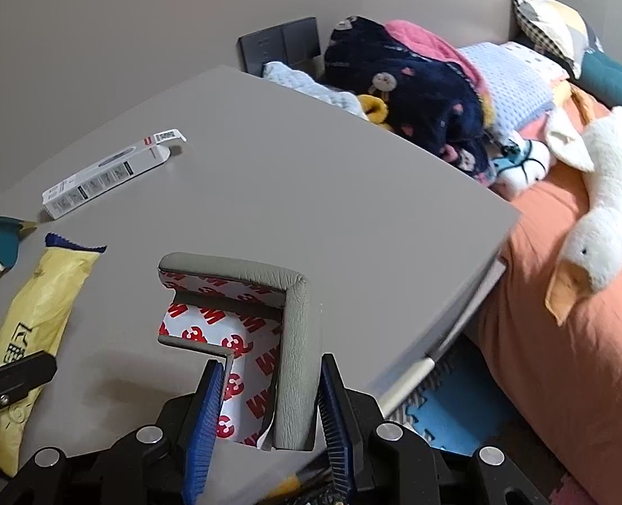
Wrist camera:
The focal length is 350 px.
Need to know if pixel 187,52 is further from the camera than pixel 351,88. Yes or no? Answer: no
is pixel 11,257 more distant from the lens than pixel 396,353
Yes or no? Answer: yes
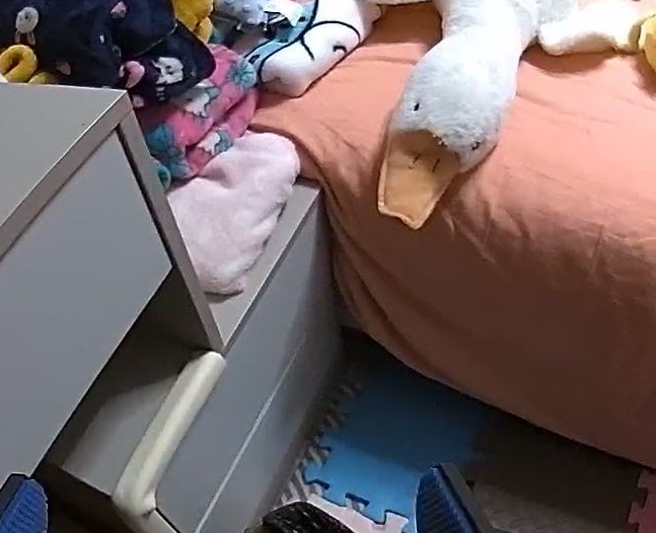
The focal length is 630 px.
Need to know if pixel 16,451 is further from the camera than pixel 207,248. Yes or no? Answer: no
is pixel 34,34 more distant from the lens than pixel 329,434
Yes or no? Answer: no
